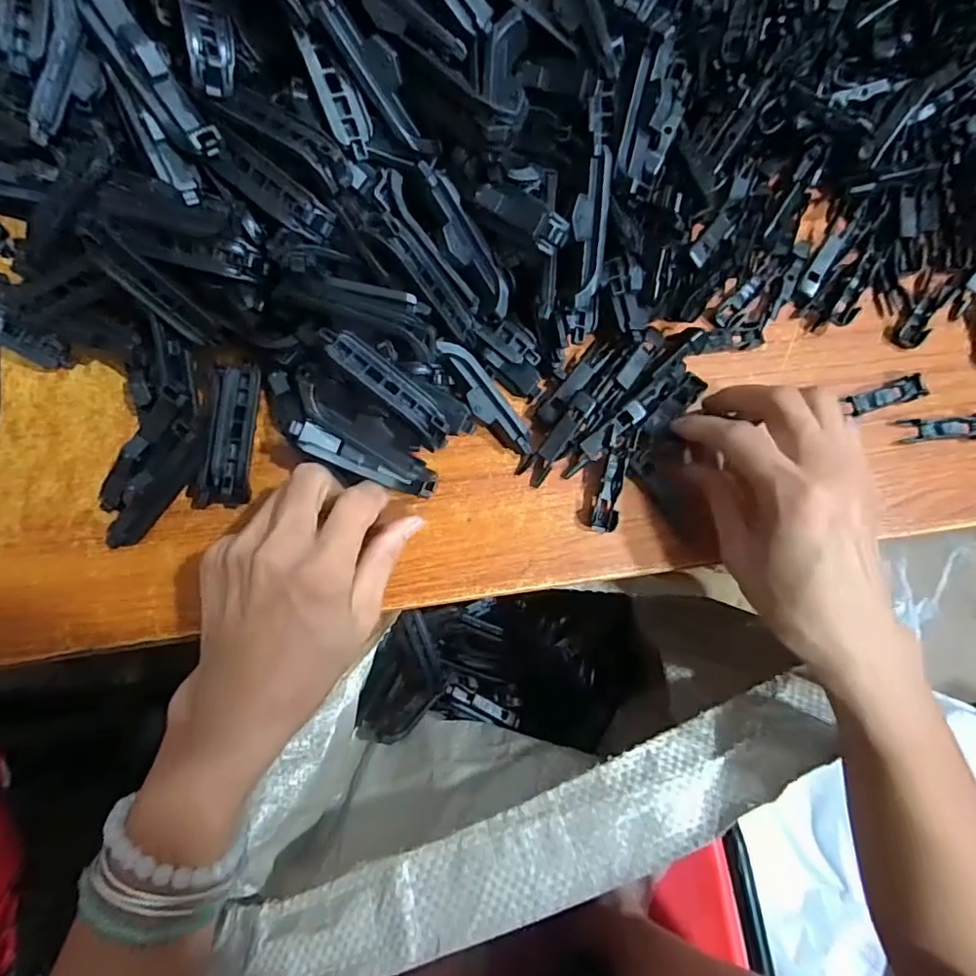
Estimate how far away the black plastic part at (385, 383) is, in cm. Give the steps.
Edge pixels: (326, 330), (446, 439)
True size ≈ 7.6 cm
Apparent size = √((446 − 326)² + (439 − 330)²) = 162 px
Focal length ≈ 550 px
Distance from the camera = focal length × true size ÷ apparent size = 550 × 7.6 ÷ 162 = 25.8 cm
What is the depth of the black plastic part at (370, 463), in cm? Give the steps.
Edge pixels: (288, 428), (429, 495)
True size ≈ 7.6 cm
Apparent size = √((429 − 288)² + (495 − 428)²) = 156 px
Distance from the camera = focal length × true size ÷ apparent size = 550 × 7.6 ÷ 156 = 26.8 cm
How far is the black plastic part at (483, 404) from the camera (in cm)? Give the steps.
Edge pixels: (438, 341), (527, 455)
True size ≈ 7.4 cm
Apparent size = √((527 − 438)² + (455 − 341)²) = 145 px
Distance from the camera = focal length × true size ÷ apparent size = 550 × 7.4 ÷ 145 = 28.1 cm
